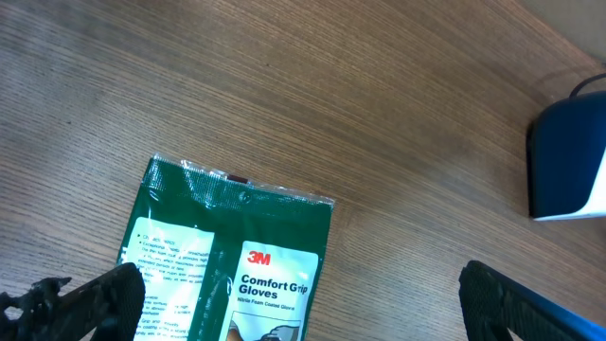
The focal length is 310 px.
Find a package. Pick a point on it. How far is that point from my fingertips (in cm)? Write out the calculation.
Where the fingertips would meet: pixel (300, 279), depth ≈ 9.5 cm
Package: pixel (225, 236), depth ≈ 21.2 cm
Ahead = object depth − fingertip depth = 21.2 − 9.5 = 11.7 cm
Right of the fingertips ≈ -5.3 cm
Down from the fingertips ≈ 1.1 cm
Distance = √(ahead² + right² + down²) = √(11.7² + (-5.3)² + 1.1²) = 12.9 cm
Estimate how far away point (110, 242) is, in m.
0.20
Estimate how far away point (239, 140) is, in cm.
23.2
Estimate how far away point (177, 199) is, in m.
0.21
